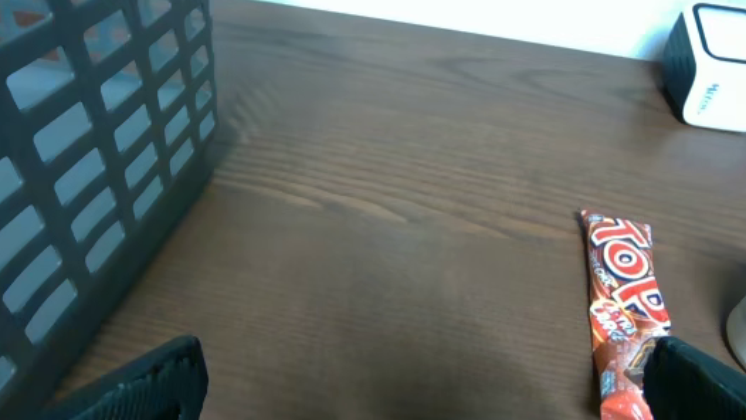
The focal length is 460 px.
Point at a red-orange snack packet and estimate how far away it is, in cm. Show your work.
Position in the image: (627, 314)
Endpoints: (592, 334), (670, 327)
Size in pixels = √((670 − 592)² + (334 − 327)²) = 78 px
Physical size ≈ 4.5 cm
Distance = focal length × physical size ÷ size in pixels = 460 × 4.5 ÷ 78 = 26.5 cm
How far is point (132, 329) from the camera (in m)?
0.243
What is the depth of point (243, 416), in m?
0.218
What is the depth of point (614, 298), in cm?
27.8
